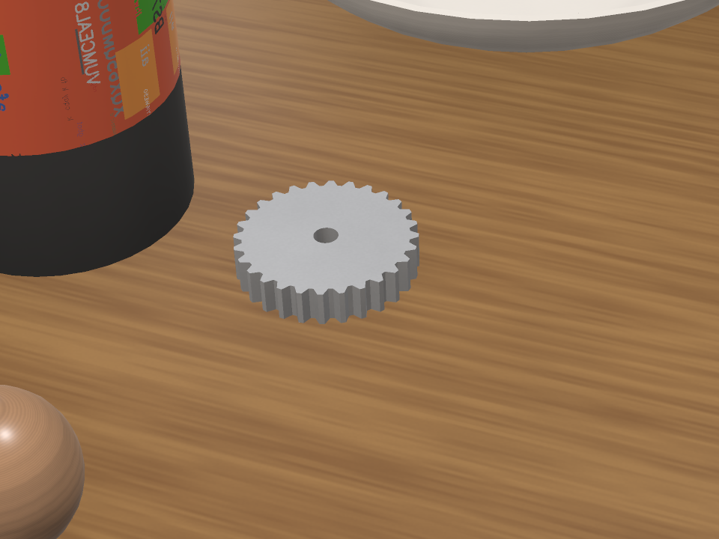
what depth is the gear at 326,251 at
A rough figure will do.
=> 48 cm
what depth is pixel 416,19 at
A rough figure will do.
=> 52 cm
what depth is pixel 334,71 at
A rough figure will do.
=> 56 cm
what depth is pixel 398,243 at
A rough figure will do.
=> 48 cm
